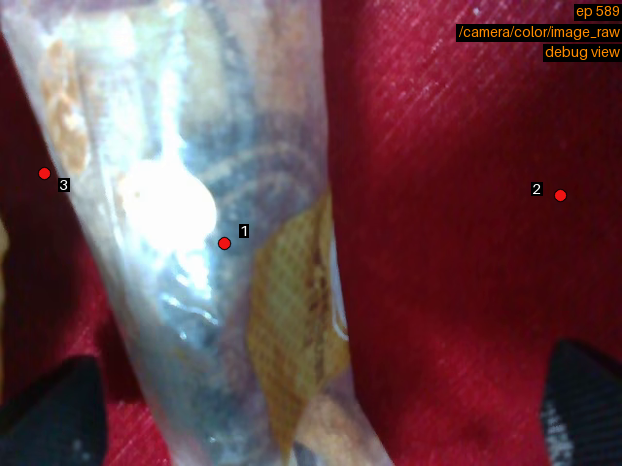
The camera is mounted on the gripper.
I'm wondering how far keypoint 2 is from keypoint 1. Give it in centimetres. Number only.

6.6

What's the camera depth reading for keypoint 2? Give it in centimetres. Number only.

10.8

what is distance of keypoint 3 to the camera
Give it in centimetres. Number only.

10.0

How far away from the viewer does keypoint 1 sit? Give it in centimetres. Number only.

7.5

